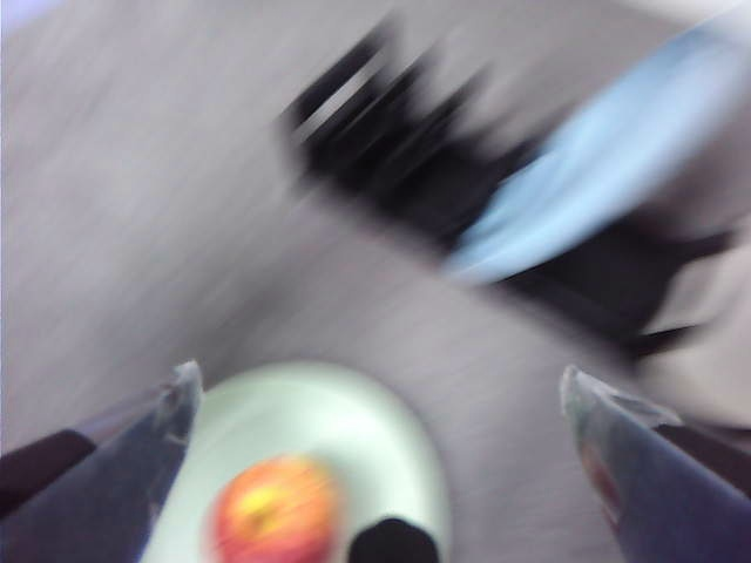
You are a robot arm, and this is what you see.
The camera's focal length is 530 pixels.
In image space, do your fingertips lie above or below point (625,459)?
above

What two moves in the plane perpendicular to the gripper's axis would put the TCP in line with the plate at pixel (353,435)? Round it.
1 in left, 6 in down

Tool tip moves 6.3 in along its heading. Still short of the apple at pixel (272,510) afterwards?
no

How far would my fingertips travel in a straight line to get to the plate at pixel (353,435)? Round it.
around 9 in

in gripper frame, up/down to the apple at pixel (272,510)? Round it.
5 in down

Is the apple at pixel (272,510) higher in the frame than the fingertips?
no

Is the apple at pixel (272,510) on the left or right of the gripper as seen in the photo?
left

